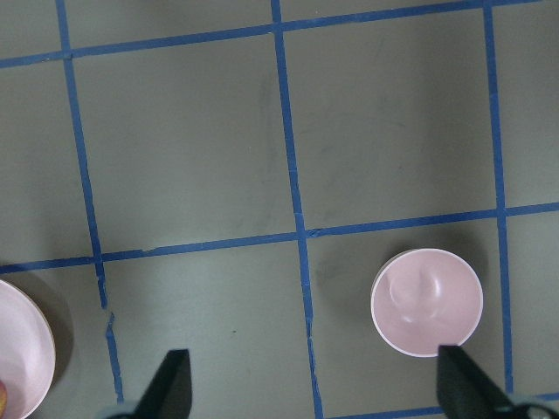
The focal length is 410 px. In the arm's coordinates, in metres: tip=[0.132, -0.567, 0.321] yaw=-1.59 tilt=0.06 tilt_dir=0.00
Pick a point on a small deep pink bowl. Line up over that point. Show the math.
Small deep pink bowl: pixel (425, 294)
Spot straight below the gripper: (294, 248)
Offset right in the picture: about 0.153 m
Offset up in the picture: about -0.057 m
Picture right, in the arm's axes = (cos(yaw), sin(yaw)) = (cos(-1.59), sin(-1.59)) = (-0.019, -1.000)
Picture up, in the arm's axes = (-sin(yaw), cos(yaw)) = (1.000, -0.019)
Move = offset right * picture right + offset up * picture up = 0.153 * (-0.019, -1.000) + (-0.057) * (1.000, -0.019) = (-0.060, -0.152) m
New position = tip + move = (0.132, -0.567) + (-0.060, -0.152) = (0.072, -0.719) m
Length of the move = sqrt((-0.060)^2 + (-0.152)^2) = 0.163 m
Lined up already (within 0.02 m)? 0.163 >= 0.02, so no
